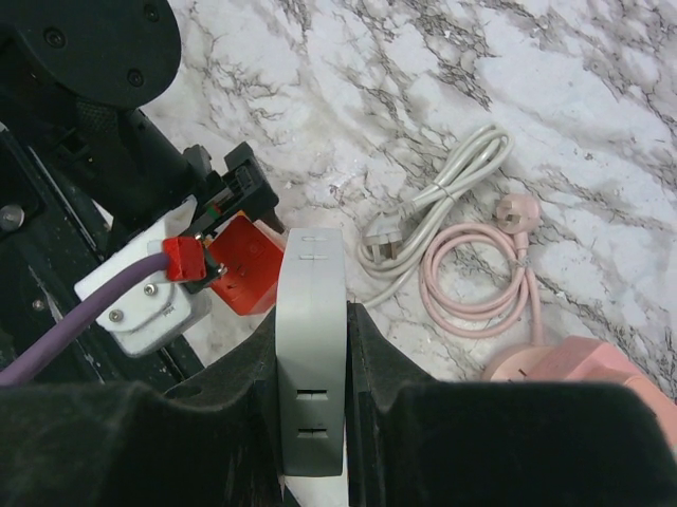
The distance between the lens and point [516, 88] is 15.9 in.
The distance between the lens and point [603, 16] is 15.9 in.
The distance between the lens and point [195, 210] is 9.2 in.
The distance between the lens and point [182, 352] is 16.4 in.
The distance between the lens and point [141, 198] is 9.2 in.
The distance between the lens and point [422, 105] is 16.3 in.
